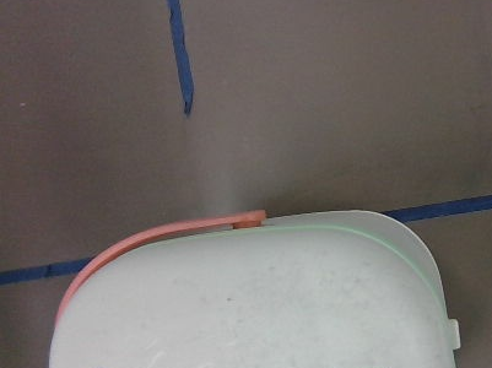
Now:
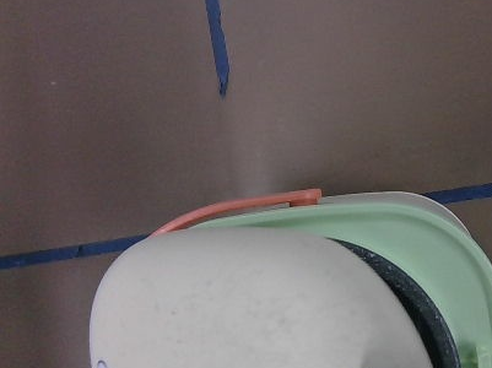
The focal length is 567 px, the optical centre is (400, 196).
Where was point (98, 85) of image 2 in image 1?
[65, 106]
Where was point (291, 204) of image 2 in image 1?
[234, 226]
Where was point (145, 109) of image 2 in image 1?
[111, 130]
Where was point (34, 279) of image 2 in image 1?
[2, 300]
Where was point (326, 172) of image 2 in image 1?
[291, 191]
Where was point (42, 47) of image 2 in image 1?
[11, 69]
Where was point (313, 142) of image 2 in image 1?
[277, 161]
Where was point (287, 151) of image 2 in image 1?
[252, 170]
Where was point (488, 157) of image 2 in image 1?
[452, 175]
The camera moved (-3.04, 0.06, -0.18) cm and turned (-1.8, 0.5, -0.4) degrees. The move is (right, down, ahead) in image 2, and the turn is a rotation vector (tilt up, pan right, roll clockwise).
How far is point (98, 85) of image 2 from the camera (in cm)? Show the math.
Same point in image 1: (65, 106)
Lens distortion: small
With the camera's turn undone = (65, 106) rotated by (1.8, -0.5, 0.4) degrees = (57, 85)
Disparity in x = 57 - 98 = -41 px
Pixels from centre = 57 - 400 = -343 px
Depth = (focal length × move right - pixels from centre × move ahead) / disparity = (567 × (-3.04) - (-343) × (-0.18)) / (-41) = (-1723.68 - 61.74) / (-41) = -1785.42 / (-41) = 43.5 cm
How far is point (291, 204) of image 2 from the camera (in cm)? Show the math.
Same point in image 1: (234, 226)
Lens distortion: small
With the camera's turn undone = (234, 226) rotated by (1.8, -0.5, 0.4) degrees = (229, 207)
Disparity in x = 229 - 291 = -62 px
Pixels from centre = 229 - 400 = -171 px
Depth = (focal length × move right - pixels from centre × move ahead) / disparity = (567 × (-3.04) - (-171) × (-0.18)) / (-62) = (-1723.68 - 30.78) / (-62) = -1754.46 / (-62) = 28.3 cm
